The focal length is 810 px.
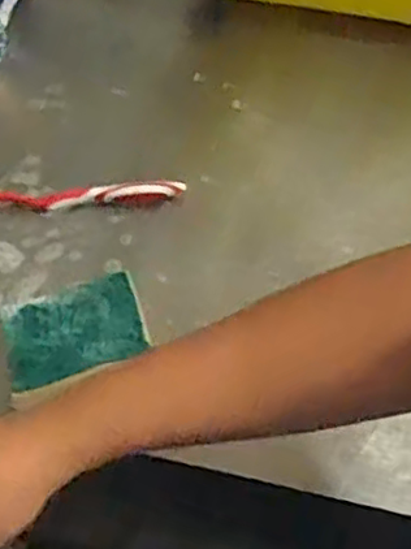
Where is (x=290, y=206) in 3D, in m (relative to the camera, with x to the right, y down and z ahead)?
(0.069, -0.055, 0.654)

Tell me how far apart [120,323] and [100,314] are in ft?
0.05

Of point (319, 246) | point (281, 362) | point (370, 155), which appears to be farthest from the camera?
point (370, 155)

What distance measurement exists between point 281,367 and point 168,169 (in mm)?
339

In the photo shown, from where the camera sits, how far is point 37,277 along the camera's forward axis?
61.3 centimetres

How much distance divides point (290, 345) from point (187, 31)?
18.48 inches

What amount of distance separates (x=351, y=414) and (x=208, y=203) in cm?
29.1

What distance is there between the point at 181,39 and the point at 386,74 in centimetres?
18.8

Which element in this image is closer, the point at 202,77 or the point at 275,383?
the point at 275,383

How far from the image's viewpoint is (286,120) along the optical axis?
69.2cm

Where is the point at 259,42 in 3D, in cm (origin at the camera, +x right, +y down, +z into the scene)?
(4.9, -21.1, 73.5)

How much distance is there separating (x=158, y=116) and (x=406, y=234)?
0.769 feet

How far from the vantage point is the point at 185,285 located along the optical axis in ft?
2.00

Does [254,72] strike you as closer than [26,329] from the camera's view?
No

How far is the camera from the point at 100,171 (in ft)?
2.26

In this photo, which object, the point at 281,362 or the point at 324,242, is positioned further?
the point at 324,242

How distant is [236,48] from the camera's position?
734 millimetres

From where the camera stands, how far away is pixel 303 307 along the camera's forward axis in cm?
36.8

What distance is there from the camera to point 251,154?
26.70 inches

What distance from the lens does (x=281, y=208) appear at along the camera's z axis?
65.4cm

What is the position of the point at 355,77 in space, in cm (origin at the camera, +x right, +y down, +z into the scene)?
(13.3, -17.4, 71.5)

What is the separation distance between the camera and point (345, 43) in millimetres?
726

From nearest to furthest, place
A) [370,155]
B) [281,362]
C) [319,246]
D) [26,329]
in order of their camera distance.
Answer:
1. [281,362]
2. [26,329]
3. [319,246]
4. [370,155]
